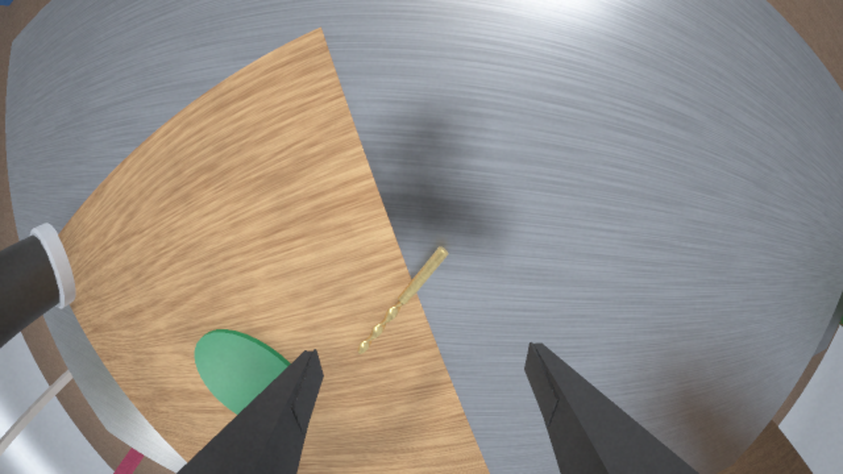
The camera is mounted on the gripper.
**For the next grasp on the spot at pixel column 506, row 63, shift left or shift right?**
right

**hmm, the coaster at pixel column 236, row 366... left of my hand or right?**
left

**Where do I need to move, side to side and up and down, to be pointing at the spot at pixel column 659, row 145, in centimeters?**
right by 12.5; up by 7.9

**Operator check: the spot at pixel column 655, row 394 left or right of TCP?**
right

